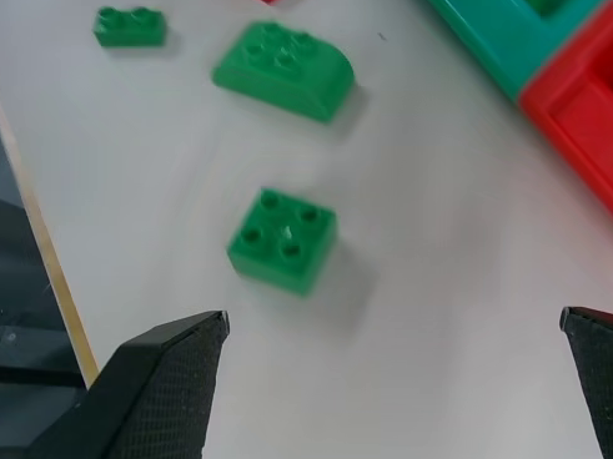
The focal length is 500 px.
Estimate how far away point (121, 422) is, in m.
0.061
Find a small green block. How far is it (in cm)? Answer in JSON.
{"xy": [279, 66], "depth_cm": 22.1}
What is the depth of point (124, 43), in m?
0.246
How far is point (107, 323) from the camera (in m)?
0.190
